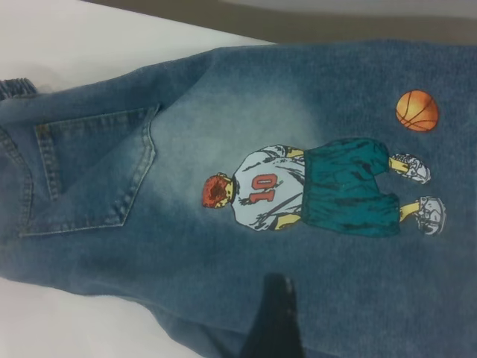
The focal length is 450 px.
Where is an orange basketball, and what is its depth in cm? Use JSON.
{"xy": [417, 110], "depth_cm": 28.4}
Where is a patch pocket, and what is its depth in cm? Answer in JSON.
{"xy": [89, 171], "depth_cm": 35.1}
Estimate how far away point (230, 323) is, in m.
0.307
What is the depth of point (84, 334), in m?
0.384
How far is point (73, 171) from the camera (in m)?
0.387
